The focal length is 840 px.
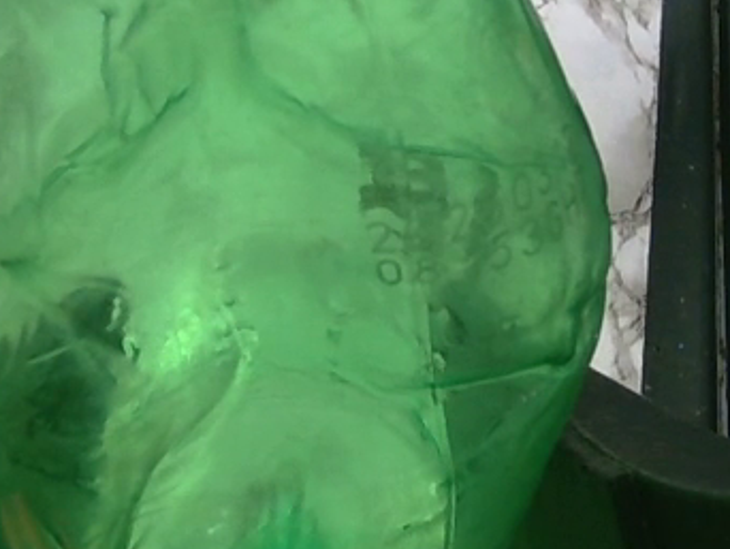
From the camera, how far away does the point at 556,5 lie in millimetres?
410

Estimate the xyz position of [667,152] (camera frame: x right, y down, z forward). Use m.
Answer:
(0.135, -0.055, 0.379)

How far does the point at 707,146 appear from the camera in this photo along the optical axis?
39.1 cm

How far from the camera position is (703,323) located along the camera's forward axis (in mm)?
337

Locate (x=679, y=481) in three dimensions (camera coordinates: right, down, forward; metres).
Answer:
(0.024, 0.015, 0.066)

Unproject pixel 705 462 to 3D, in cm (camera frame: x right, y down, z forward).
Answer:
(2.9, 1.6, 7.5)

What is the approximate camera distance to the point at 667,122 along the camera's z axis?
39.0 cm

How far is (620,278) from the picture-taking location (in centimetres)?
33.0

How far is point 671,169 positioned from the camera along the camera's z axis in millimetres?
374

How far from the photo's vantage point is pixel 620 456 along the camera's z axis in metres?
0.077

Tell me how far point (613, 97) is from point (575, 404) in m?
0.319

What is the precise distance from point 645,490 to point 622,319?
26.8 cm

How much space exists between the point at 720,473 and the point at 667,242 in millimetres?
297

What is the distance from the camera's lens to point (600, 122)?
37.2 cm

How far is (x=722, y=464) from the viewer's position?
0.074 meters
